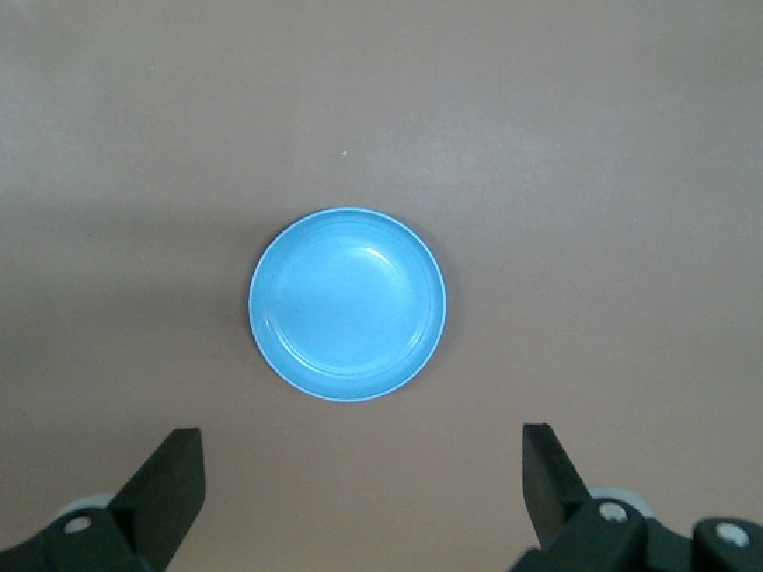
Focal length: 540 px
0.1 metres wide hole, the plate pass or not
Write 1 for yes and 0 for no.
0
